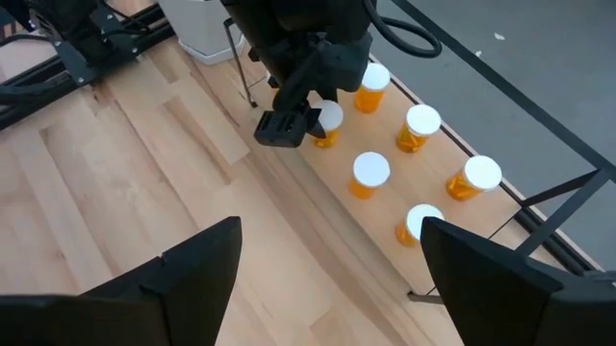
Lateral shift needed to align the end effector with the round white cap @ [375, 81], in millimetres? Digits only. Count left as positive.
-87
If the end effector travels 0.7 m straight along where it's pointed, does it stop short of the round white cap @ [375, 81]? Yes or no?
No.
